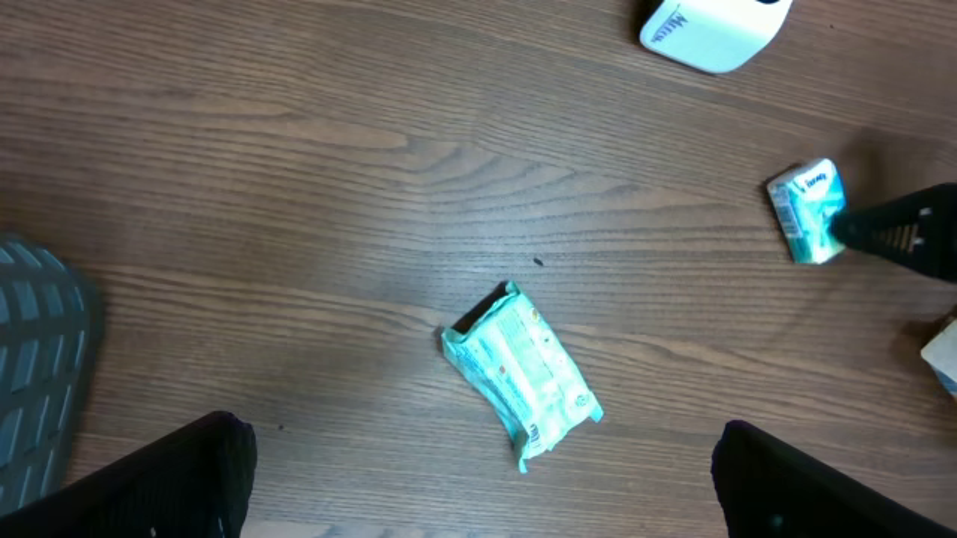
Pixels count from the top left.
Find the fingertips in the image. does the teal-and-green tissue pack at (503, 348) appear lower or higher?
Higher

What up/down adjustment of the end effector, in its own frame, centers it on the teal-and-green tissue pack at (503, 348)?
12.4 cm down

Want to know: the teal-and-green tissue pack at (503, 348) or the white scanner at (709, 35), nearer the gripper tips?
The teal-and-green tissue pack

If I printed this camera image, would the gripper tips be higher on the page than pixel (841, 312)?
No

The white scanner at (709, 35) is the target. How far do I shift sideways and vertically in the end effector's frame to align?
16.9 cm right, 7.2 cm up

